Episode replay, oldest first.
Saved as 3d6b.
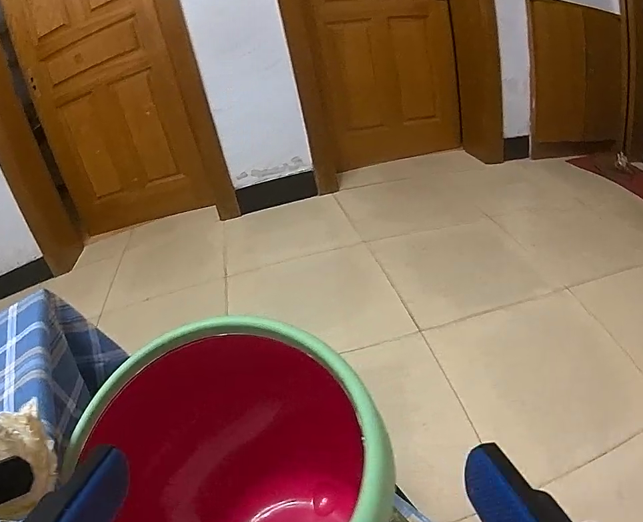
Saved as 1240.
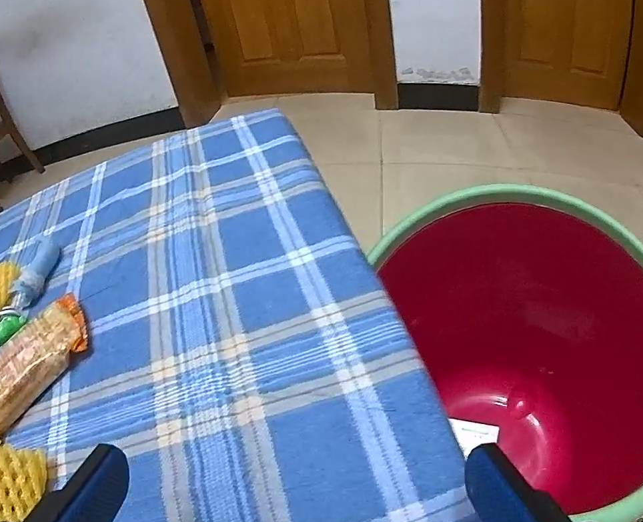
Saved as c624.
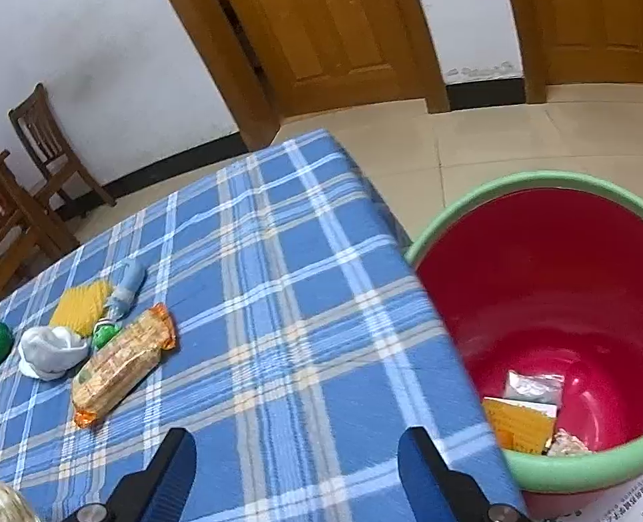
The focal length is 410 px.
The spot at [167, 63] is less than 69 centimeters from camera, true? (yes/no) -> no
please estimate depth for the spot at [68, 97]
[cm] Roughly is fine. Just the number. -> 185
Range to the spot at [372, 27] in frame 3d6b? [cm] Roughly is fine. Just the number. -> 174
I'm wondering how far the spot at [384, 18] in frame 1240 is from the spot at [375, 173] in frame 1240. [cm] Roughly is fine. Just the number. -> 70
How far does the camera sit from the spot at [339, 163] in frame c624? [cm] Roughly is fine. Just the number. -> 39
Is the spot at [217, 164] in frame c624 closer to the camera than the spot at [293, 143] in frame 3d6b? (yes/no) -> no
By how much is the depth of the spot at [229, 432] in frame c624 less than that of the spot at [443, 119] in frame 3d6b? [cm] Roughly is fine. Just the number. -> 187
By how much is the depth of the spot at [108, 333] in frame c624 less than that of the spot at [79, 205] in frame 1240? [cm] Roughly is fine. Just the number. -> 5
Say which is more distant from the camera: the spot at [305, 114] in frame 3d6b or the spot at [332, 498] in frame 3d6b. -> spot at [305, 114] in frame 3d6b
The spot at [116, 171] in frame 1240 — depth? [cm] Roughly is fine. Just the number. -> 37
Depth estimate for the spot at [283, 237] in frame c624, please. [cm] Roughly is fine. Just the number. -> 33
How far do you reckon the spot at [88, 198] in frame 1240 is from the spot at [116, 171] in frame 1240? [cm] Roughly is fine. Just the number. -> 4
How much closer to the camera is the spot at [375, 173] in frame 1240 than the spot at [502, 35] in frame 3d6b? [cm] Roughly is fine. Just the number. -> 28
